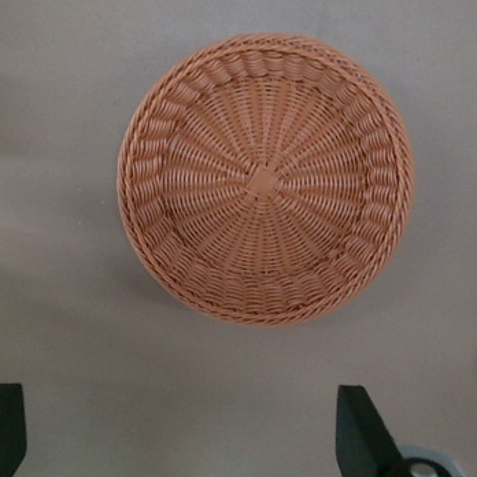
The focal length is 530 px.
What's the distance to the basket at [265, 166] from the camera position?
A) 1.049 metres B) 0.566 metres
B
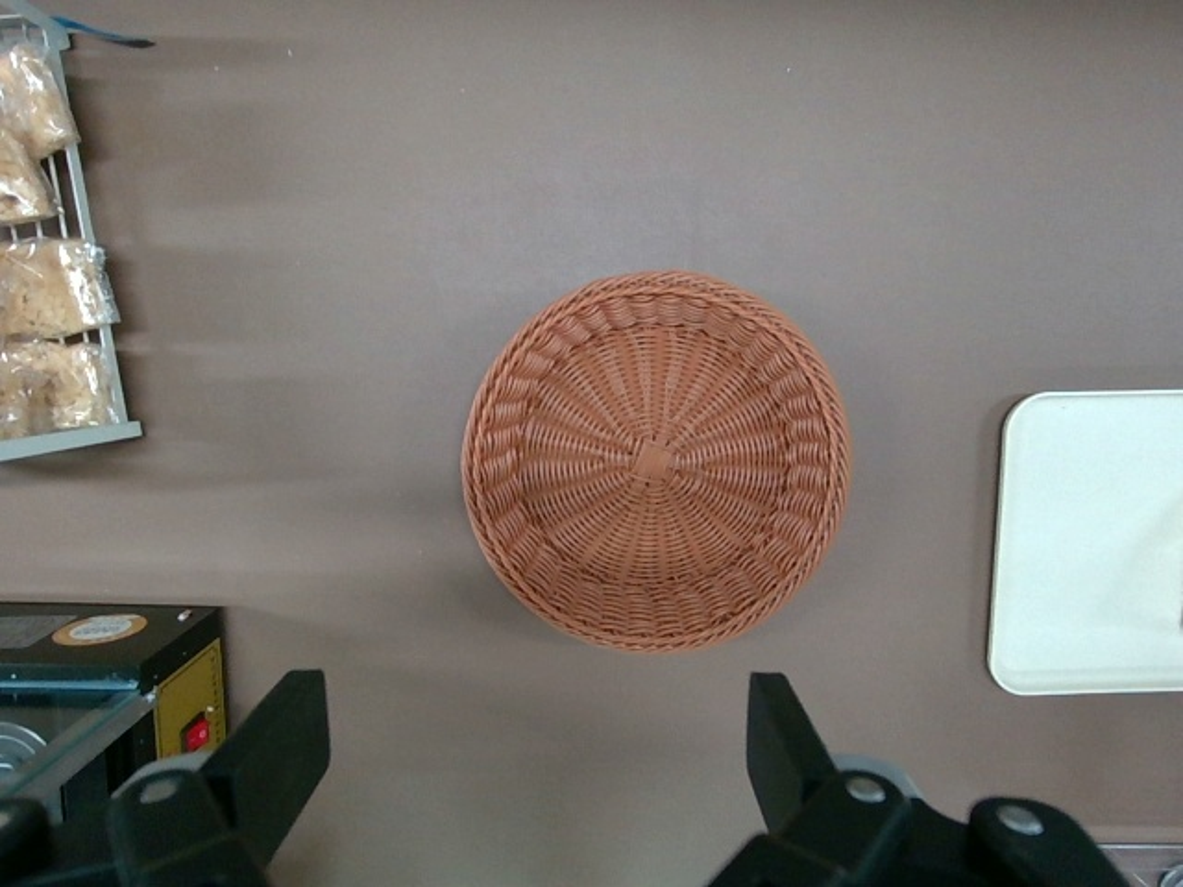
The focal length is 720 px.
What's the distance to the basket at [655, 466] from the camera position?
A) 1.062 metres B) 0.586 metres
B
